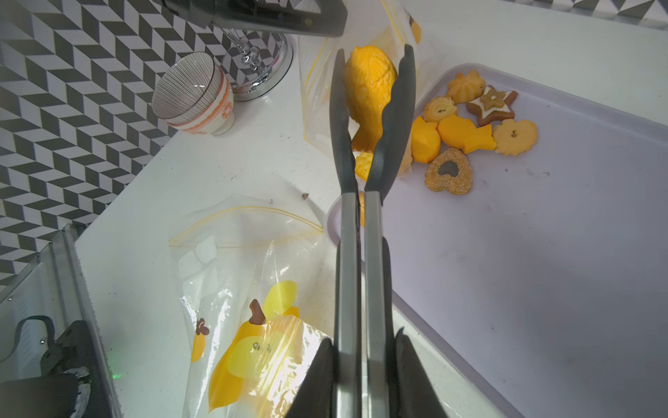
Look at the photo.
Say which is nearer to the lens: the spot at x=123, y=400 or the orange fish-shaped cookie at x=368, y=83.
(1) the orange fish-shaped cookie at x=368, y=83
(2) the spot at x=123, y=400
(1)
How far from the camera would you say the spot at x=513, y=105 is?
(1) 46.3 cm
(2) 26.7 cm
(2)
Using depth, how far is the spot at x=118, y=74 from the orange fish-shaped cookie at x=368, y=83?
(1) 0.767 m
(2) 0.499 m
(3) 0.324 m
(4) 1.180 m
(2)
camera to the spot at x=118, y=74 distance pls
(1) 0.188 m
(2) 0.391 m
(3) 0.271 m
(2)
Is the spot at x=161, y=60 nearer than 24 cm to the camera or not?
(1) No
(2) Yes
(1)
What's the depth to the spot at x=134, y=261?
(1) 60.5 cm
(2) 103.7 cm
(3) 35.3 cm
(3)
